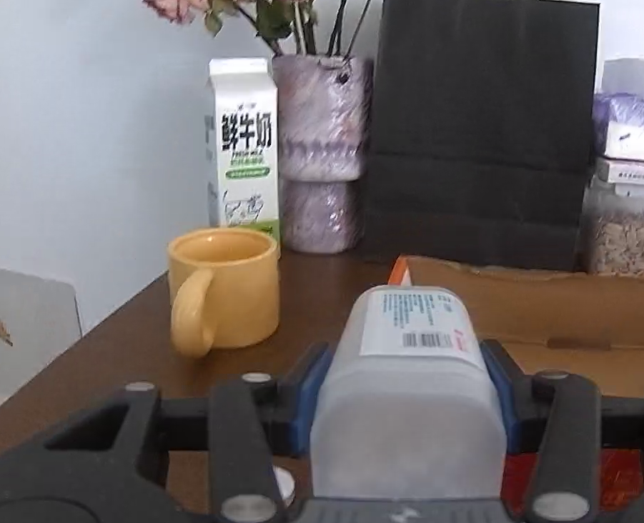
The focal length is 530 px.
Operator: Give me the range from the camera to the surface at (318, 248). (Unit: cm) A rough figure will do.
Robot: roughly 67 centimetres
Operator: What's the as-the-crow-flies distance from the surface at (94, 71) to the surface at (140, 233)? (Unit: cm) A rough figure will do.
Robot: roughly 28 centimetres
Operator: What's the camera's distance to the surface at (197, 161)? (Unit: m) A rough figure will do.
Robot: roughly 0.79 metres
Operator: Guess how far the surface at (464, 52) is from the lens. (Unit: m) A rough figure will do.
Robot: roughly 0.55 metres
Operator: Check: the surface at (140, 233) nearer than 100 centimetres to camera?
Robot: yep
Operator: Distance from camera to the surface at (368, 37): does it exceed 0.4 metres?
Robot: yep
